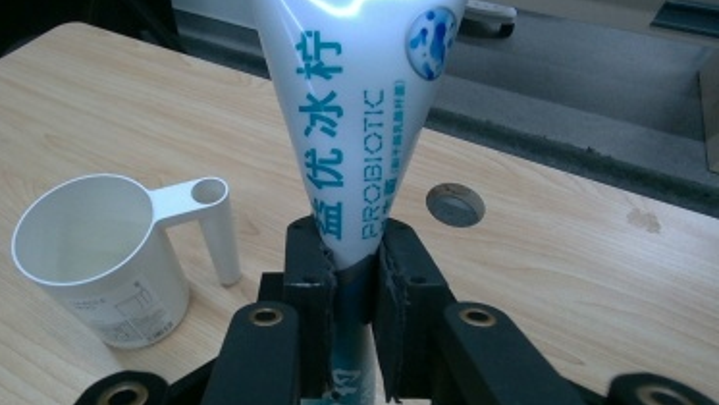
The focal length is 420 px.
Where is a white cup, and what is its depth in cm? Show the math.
Location: (93, 249)
Endpoints: (112, 176), (139, 345)
Span in pixels = sqrt((139 - 112)^2 + (345 - 176)^2) = 171 px
True span ≈ 10.9 cm
Depth = focal length * true span / span in pixels = 420 * 10.9 / 171 = 26.8 cm
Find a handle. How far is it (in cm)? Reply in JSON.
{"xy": [191, 199], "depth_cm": 23.4}
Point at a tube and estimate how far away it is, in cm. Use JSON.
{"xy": [357, 45], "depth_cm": 6.4}
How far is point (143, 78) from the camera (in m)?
0.48
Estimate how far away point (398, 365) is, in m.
0.08
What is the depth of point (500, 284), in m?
0.31
